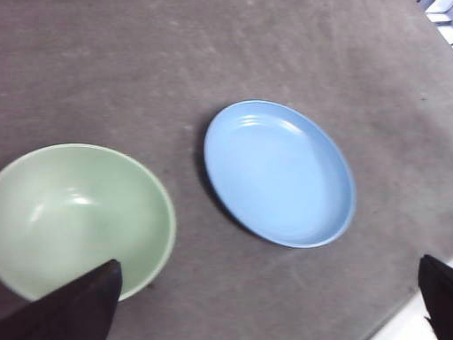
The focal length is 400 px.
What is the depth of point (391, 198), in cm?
58.4
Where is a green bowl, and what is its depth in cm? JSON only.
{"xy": [72, 207], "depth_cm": 36.4}
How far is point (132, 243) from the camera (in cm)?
35.9
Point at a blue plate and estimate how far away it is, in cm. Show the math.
Location: (281, 176)
Edges: (218, 113), (340, 235)
Apparent span = √((340 − 218)² + (235 − 113)²) = 173 px
Real span ≈ 20.1 cm
Depth = focal length × real span ÷ apparent span = 400 × 20.1 ÷ 173 = 46.5 cm
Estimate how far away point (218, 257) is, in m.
0.407
